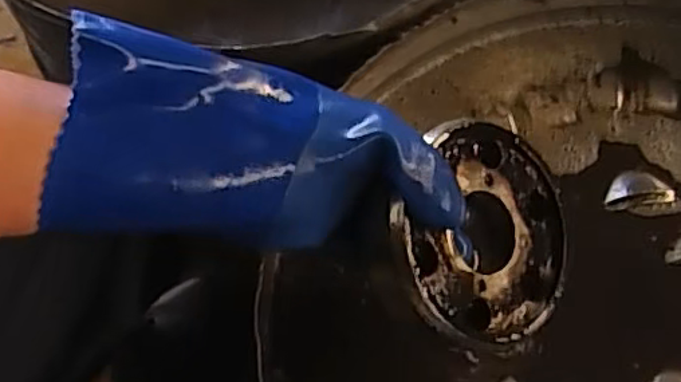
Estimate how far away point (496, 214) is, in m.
0.41
